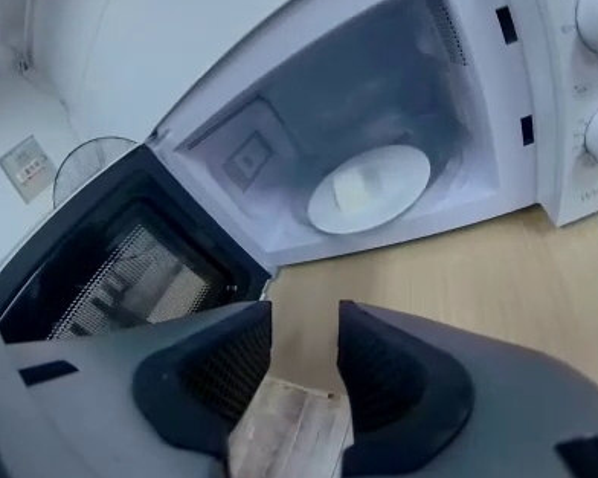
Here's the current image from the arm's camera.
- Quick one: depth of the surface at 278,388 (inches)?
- 9.3 in
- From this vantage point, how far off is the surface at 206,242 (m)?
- 0.266 m
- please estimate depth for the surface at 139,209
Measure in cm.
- 21.0 cm
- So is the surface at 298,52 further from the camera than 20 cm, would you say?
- No
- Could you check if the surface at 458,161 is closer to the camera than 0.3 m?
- Yes
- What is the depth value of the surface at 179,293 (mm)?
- 249 mm
